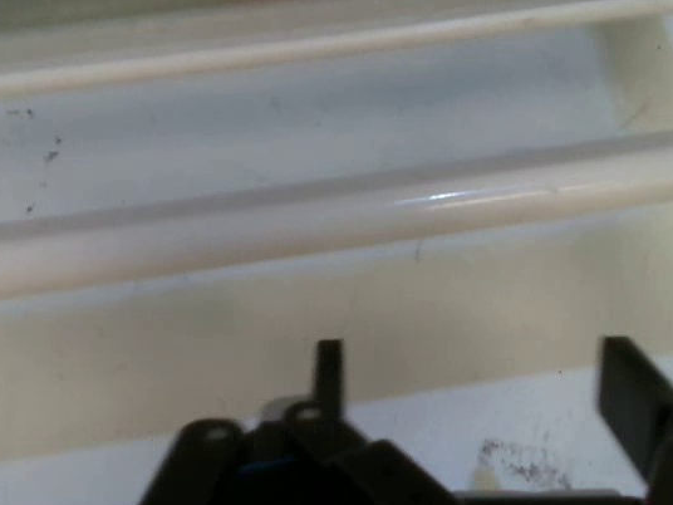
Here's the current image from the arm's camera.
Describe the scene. A close, slightly blurry view shows a pale, glossy surface with rounded ridges and recessed sections, like a drawer or tray. There are small dark specks and smudges on it. Black gripper parts show along the bottom of the view.
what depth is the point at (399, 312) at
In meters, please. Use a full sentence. From where the picture was taken, the point at (399, 312) is about 0.304 m away.
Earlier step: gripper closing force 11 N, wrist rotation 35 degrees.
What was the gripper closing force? 11 N
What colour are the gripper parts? The gripper parts are black.
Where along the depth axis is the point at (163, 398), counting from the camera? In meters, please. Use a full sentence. Along the camera's viewing axis, the point at (163, 398) is 0.288 m out.
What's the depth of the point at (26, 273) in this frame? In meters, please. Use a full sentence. The distance between the lens and the point at (26, 273) is 0.219 m.
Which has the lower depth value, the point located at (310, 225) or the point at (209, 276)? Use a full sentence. Of the point located at (310, 225) and the point at (209, 276), nearest the camera position is the point located at (310, 225).
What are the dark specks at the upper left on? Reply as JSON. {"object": "dark specks", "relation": "on", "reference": "pale recessed surface"}
